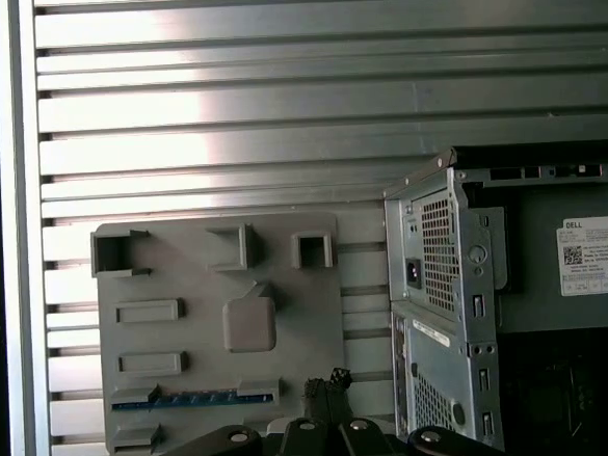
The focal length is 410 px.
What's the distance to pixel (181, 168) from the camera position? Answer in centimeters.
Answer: 38.1
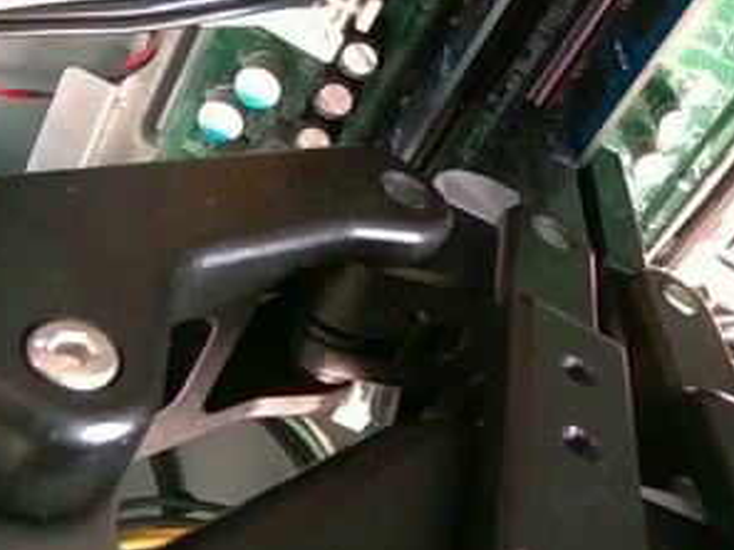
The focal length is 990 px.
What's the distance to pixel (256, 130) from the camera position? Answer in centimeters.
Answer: 18.1
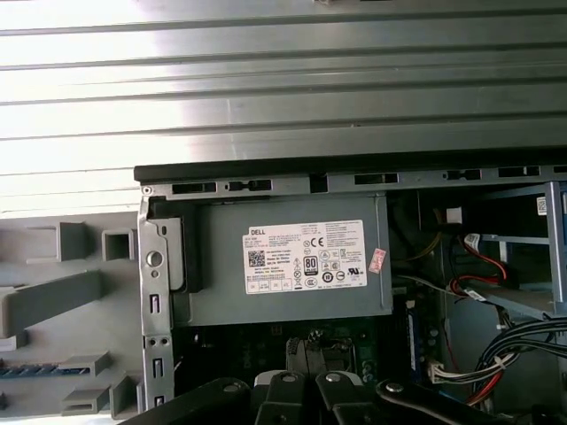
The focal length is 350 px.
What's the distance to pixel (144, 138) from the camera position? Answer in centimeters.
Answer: 38.1
